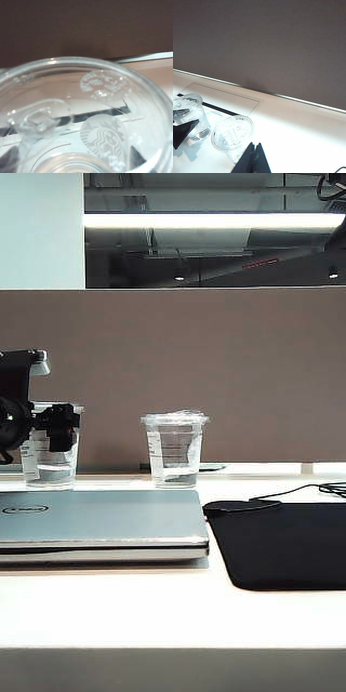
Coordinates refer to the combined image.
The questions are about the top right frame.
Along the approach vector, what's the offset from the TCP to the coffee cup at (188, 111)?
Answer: Roughly 27.3 centimetres.
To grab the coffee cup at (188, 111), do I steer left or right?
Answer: Left.
